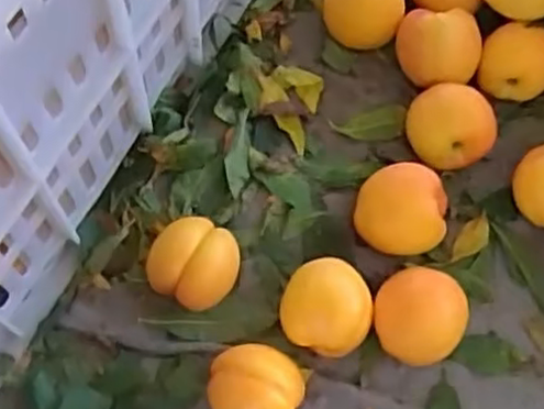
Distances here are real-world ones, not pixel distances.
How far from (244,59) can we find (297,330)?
22.7 cm

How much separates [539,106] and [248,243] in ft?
0.836

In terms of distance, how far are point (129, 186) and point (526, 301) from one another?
30.4 centimetres

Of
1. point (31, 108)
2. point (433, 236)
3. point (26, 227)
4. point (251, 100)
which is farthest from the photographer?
point (251, 100)

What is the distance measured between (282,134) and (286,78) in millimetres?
50

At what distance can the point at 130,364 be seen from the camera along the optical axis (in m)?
0.559

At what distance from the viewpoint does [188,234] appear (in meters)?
0.539

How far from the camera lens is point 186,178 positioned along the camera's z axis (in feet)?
1.989

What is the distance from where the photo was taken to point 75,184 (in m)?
0.542

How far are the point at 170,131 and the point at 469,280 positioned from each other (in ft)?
0.817

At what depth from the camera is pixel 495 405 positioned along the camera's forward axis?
550 mm

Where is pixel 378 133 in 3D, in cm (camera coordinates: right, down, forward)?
(8.3, -5.6, 62.5)

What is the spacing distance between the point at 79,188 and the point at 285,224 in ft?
0.510

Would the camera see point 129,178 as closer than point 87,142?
No

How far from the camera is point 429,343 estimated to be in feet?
1.744

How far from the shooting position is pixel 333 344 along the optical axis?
534 mm

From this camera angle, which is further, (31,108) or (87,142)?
(87,142)

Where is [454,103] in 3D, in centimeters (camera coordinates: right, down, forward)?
(13.2, -7.3, 57.8)

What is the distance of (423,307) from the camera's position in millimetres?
527

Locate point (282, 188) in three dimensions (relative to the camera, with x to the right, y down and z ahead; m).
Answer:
(0.008, -0.012, 0.606)

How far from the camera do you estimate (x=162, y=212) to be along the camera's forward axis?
1.966ft

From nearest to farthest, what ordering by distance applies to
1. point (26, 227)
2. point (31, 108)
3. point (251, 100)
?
point (31, 108) → point (26, 227) → point (251, 100)

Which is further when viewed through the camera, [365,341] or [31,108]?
[365,341]
